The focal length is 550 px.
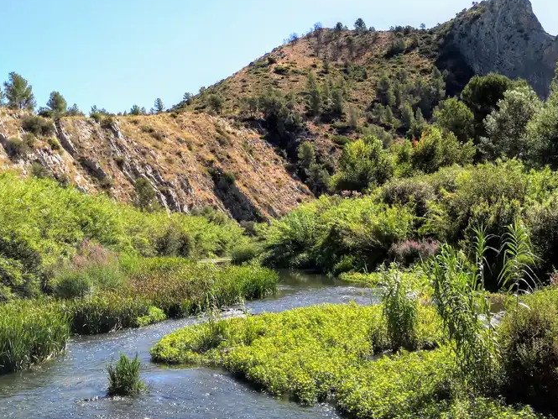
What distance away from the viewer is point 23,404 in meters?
8.98

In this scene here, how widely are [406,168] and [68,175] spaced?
27064 mm

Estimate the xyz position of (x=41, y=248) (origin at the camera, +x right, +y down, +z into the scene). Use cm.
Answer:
(-827, 134, 1928)

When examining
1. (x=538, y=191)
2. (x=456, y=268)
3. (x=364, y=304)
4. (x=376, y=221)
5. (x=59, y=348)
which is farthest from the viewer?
(x=376, y=221)

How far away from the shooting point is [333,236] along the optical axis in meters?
31.6

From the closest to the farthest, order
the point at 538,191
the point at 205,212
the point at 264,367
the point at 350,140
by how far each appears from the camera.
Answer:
1. the point at 264,367
2. the point at 538,191
3. the point at 205,212
4. the point at 350,140

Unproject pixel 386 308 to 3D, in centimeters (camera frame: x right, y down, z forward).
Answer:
(205, 189, 1059)

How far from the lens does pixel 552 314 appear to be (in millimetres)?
7541

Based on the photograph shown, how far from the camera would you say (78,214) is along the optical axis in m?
26.1

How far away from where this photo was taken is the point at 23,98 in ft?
179

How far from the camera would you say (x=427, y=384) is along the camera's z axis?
788cm

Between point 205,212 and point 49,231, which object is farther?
point 205,212

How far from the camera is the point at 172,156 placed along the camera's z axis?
5852 centimetres

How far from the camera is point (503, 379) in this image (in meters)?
7.48

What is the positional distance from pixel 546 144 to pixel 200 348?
82.6ft

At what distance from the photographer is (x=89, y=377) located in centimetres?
1052

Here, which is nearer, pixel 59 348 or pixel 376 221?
pixel 59 348

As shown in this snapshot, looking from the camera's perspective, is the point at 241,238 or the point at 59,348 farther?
the point at 241,238

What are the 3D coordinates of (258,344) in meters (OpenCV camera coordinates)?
(-0.42, 2.82, 11.61)

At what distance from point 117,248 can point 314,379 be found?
2022 cm

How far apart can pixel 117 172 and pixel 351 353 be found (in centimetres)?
4403

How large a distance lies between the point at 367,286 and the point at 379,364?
45.6 ft

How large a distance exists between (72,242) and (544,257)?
18.3 meters
